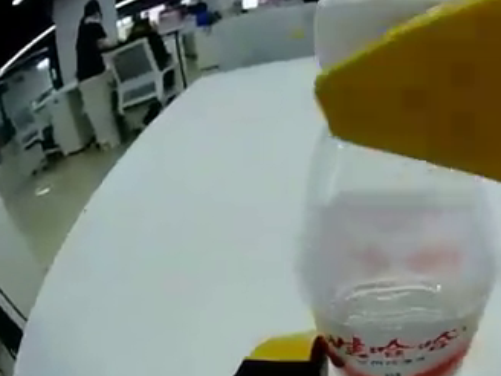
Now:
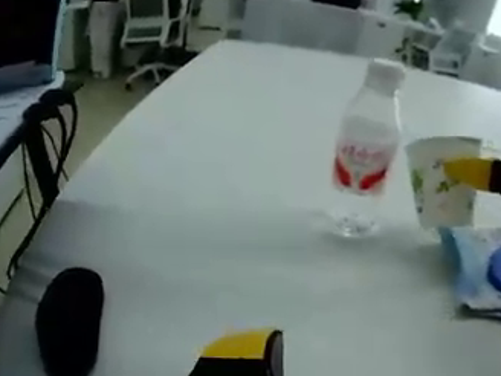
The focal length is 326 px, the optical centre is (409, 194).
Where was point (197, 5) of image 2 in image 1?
[191, 49]
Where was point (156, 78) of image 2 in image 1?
hidden
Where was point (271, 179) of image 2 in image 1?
[247, 307]
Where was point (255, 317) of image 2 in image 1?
out of view
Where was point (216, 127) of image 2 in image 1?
[170, 215]
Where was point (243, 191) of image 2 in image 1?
[206, 346]
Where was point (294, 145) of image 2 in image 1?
[282, 219]
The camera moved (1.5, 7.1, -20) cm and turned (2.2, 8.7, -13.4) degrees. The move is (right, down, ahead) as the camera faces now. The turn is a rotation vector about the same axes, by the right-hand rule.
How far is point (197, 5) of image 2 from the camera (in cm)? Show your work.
Match in image 1: (191, 49)
Lens distortion: too large to triangulate
Depth by eye ≈ 340.0 cm
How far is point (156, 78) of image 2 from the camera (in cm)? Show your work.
Match in image 1: hidden, so can't triangulate
Depth by eye ≈ 212.0 cm
